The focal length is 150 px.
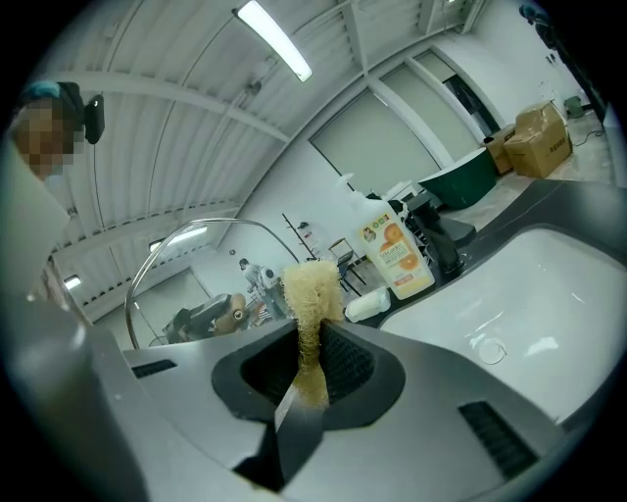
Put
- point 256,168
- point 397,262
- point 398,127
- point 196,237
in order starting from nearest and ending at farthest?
1. point 397,262
2. point 398,127
3. point 256,168
4. point 196,237

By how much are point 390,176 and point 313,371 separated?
295.6cm

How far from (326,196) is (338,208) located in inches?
12.70

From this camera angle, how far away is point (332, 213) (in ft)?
9.256

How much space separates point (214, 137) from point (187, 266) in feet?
11.471

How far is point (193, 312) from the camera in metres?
0.198

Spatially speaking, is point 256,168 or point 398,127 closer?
point 398,127

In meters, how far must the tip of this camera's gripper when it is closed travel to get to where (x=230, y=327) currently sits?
0.183

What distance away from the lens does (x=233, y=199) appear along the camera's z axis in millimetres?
3235

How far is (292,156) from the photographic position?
272.3 centimetres

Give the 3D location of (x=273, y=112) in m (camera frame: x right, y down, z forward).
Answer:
(-0.617, -2.128, 1.800)

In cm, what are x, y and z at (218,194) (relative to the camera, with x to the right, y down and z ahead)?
(-195.9, -110.6, 268.3)

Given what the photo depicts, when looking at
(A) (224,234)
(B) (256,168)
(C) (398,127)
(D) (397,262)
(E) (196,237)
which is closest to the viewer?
(D) (397,262)

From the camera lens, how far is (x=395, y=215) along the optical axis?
258mm

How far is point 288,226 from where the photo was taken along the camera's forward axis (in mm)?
3211

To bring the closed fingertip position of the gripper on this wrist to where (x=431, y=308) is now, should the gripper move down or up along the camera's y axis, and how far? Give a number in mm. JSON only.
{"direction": "down", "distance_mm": 68}

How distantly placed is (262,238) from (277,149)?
2.055m

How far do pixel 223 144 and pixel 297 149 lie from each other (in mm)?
1426

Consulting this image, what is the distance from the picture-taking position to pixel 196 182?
6.445 ft

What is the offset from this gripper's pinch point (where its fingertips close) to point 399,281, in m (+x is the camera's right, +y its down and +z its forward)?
(0.195, 0.022, 0.186)

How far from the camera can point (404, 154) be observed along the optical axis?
211.1cm

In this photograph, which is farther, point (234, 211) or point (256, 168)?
point (234, 211)

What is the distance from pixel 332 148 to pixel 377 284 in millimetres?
2523

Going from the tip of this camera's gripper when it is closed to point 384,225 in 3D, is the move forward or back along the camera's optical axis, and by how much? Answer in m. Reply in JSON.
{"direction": "forward", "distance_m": 0.162}

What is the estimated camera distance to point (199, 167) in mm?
1759

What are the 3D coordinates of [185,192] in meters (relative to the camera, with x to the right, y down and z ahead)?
(-2.128, -0.920, 1.933)

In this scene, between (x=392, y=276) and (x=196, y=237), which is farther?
(x=196, y=237)
